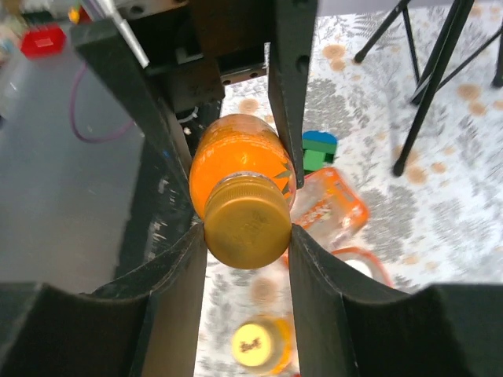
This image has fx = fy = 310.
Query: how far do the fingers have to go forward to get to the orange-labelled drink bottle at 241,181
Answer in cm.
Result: approx. 1.0 centimeters
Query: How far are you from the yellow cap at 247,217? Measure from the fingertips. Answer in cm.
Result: approx. 2.1 centimeters
